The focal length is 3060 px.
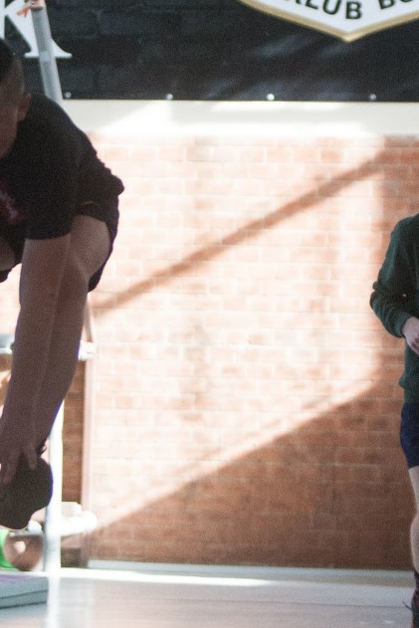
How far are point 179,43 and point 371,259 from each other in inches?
61.6

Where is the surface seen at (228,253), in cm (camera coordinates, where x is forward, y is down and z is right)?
(1592, -32, 10)

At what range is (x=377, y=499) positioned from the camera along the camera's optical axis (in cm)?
1564

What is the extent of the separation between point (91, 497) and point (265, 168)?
193 centimetres

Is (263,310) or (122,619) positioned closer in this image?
(122,619)

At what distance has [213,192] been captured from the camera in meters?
16.0

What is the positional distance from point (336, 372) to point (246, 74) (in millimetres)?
1662

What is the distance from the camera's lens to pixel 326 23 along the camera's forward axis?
52.5 feet

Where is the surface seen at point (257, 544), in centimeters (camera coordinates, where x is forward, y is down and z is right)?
(1579, 119, 25)

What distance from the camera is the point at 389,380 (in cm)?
1572

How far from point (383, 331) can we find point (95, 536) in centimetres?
186

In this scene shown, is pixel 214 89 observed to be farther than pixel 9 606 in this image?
Yes

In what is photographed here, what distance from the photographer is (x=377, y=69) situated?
1590 cm

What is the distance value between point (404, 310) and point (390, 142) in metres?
5.56

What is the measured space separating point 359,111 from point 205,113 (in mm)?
824

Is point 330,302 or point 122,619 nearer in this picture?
point 122,619

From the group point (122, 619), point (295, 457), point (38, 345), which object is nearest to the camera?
point (38, 345)

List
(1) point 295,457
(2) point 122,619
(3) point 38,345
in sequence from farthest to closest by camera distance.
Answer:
(1) point 295,457 → (2) point 122,619 → (3) point 38,345

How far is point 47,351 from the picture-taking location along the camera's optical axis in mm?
7391

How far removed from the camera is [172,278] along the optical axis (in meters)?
16.0

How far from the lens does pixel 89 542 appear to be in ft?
52.6

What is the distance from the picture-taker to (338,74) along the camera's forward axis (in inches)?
629

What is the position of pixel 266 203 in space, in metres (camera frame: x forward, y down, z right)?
(15.89, -0.57, 0.29)
